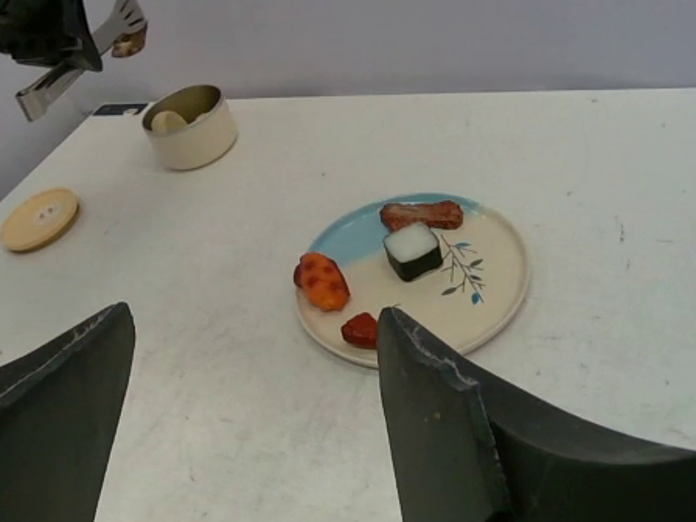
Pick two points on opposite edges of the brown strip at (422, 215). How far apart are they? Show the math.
Real size ≈ 7.7 cm
Edges: (381, 218), (463, 214)
Size in the image = √((463 - 381)² + (218 - 214)²) = 82 px
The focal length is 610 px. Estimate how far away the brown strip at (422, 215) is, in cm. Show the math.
Depth = focal length × real size / size in the image = 610 × 7.7 / 82 = 57.3 cm
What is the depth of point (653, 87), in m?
0.653
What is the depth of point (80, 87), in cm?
106.3
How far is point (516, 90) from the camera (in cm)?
72.6
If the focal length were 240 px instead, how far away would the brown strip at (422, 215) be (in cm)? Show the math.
Depth = focal length × real size / size in the image = 240 × 7.7 / 82 = 22.5 cm
